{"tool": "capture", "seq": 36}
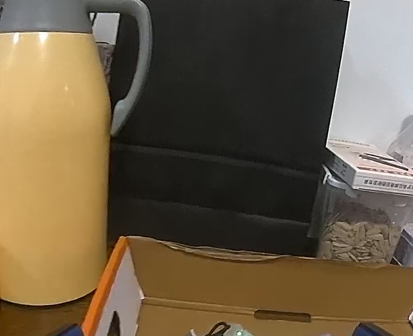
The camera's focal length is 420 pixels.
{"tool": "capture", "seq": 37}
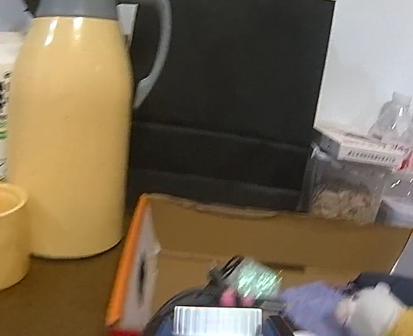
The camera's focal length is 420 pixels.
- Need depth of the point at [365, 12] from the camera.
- 607 mm.
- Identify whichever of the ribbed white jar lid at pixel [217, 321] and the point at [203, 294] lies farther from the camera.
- The point at [203, 294].
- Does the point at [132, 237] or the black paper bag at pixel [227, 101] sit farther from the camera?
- The black paper bag at pixel [227, 101].
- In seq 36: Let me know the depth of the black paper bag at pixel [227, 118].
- 468 mm.
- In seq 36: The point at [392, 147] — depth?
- 571 mm.
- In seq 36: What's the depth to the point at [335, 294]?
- 390 mm.
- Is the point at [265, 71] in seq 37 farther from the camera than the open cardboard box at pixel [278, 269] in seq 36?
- Yes.
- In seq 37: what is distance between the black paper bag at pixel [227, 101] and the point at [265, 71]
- 61 mm.
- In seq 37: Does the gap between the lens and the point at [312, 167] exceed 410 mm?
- Yes.
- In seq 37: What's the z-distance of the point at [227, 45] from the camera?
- 522 mm.
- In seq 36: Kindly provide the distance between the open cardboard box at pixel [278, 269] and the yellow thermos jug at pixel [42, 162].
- 234 mm.
